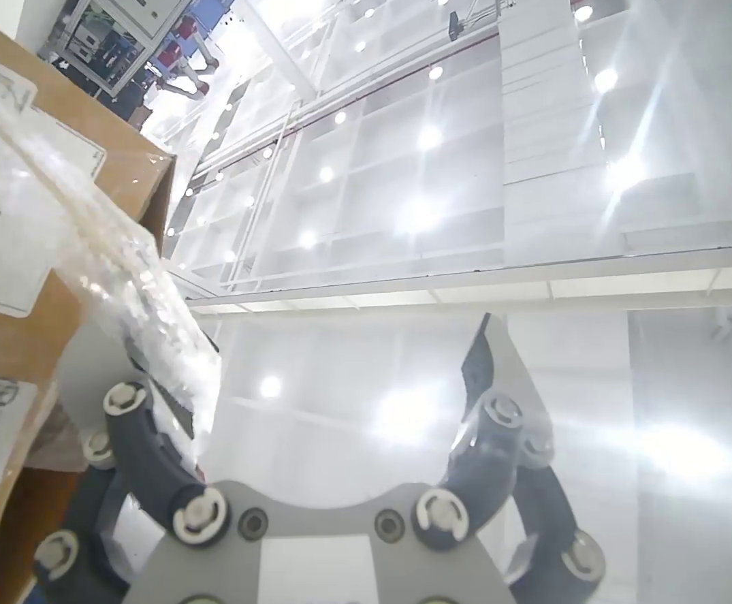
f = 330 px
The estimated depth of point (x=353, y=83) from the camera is 718.6 centimetres.
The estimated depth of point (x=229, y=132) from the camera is 795.5 centimetres.
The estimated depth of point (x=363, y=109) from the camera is 742.9 centimetres.
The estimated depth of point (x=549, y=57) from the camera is 527.2 centimetres.
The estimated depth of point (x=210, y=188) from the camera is 804.9 centimetres.
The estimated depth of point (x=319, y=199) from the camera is 767.7 centimetres.
